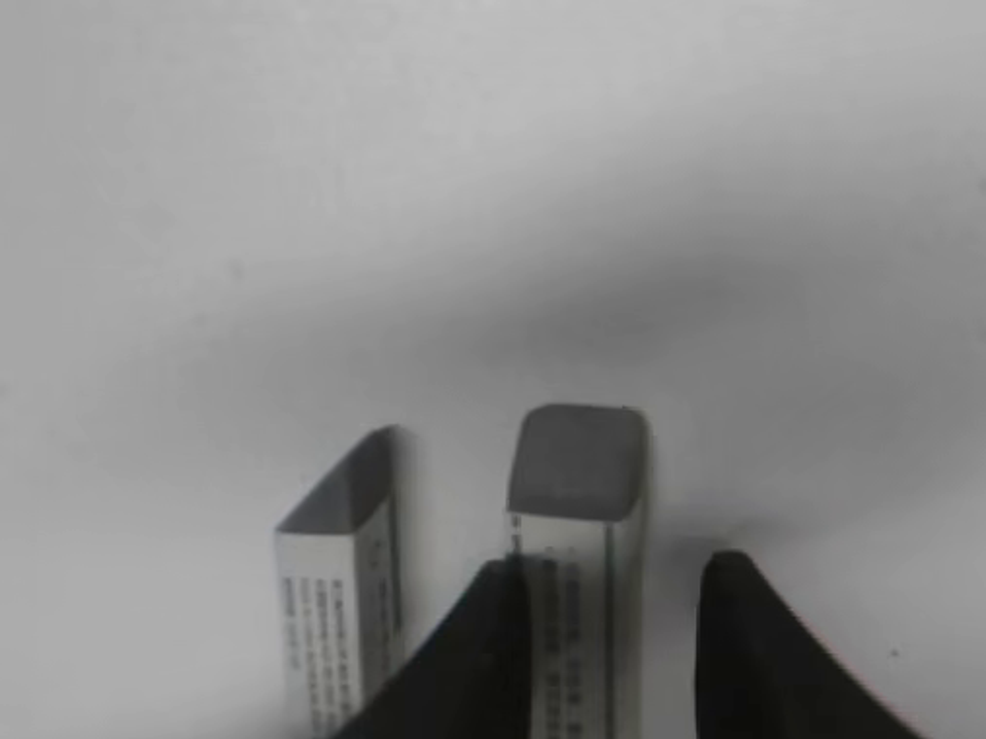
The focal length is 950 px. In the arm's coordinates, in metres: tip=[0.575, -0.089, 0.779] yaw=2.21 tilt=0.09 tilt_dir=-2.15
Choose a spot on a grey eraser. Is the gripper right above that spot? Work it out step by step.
Grey eraser: pixel (578, 644)
Going straight down, the gripper lands at: (616, 630)
Offset right in the picture ≈ -0.005 m
Offset up in the picture ≈ -0.001 m
Picture right, in the arm's axes = (cos(yaw), sin(yaw)) = (cos(2.21), sin(2.21)) = (-0.597, 0.803)
Picture up, in the arm's axes = (-sin(yaw), cos(yaw)) = (-0.803, -0.597)
Move = offset right · picture right + offset up · picture up = -0.005 · (-0.597, 0.803) + (-0.001) · (-0.803, -0.597) = (0.004, -0.003) m
New position = tip + move = (0.575, -0.089) + (0.004, -0.003) = (0.579, -0.092) m
Length of the move = √(0.004² + (-0.003)²) = 0.005 m
Lined up (within 0.02 m)? 0.005 < 0.02, so yes
